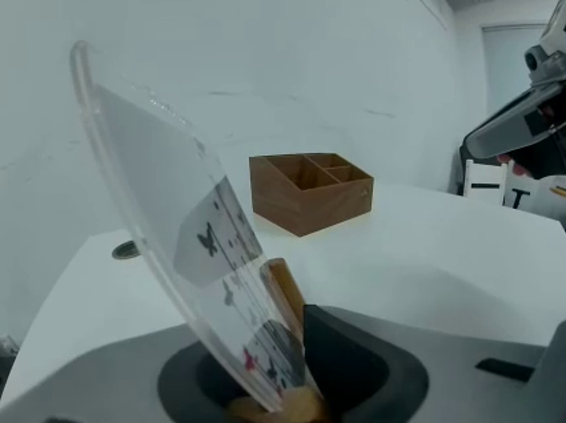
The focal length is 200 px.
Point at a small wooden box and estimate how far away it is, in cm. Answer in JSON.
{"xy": [302, 192], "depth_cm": 28.8}
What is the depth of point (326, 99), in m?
0.76
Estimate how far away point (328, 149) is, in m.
0.83
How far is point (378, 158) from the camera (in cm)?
102.8
